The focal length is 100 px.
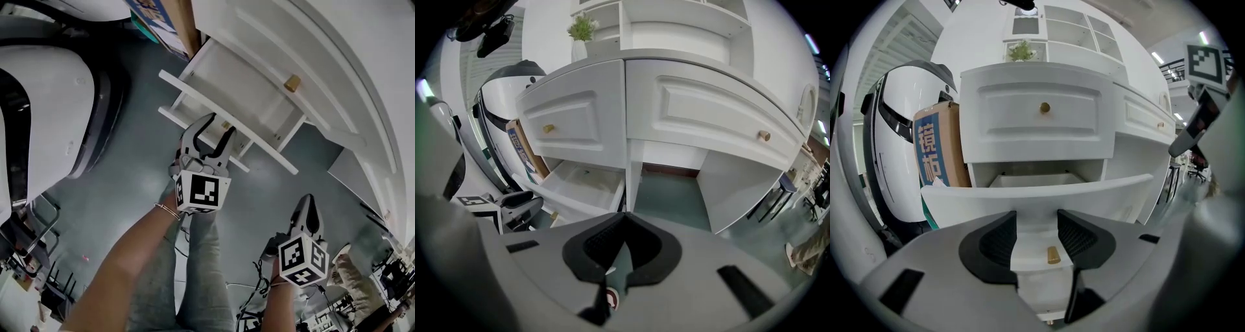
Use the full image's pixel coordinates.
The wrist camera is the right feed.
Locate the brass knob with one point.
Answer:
[1054, 255]

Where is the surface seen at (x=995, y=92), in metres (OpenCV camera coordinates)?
(-0.090, -0.154, 0.169)

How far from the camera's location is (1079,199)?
0.106 meters

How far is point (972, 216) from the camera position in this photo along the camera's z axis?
101 millimetres

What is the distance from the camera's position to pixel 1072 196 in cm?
10.4

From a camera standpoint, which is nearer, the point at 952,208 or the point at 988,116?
the point at 952,208

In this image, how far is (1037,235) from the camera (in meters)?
0.110

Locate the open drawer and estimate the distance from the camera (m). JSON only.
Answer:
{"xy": [1037, 194], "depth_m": 0.101}

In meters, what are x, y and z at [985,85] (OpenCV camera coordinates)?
(-0.112, -0.170, 0.159)

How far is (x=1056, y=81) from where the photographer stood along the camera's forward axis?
16.9 cm

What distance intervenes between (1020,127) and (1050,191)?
147 mm

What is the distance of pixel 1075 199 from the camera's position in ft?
0.345

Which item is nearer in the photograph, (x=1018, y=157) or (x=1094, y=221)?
(x=1094, y=221)

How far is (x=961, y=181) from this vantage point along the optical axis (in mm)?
215

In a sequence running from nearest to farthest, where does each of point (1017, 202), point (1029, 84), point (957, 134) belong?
point (1017, 202) < point (1029, 84) < point (957, 134)

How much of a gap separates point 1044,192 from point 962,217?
0.114 m

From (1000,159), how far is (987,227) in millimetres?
164

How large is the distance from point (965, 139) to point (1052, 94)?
21.5 cm

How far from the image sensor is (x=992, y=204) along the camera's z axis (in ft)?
0.326
